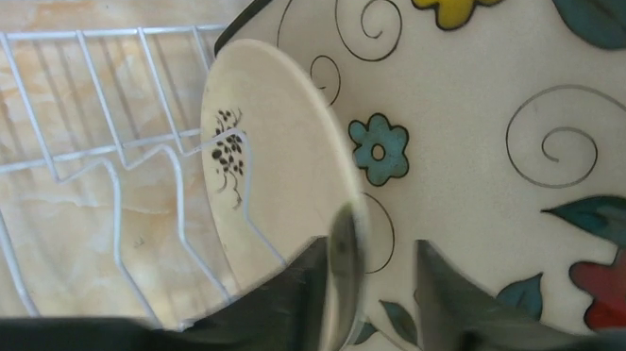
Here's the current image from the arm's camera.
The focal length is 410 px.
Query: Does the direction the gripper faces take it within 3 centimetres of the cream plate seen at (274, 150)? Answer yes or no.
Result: No.
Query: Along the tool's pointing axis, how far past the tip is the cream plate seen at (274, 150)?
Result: ~5.5 centimetres.
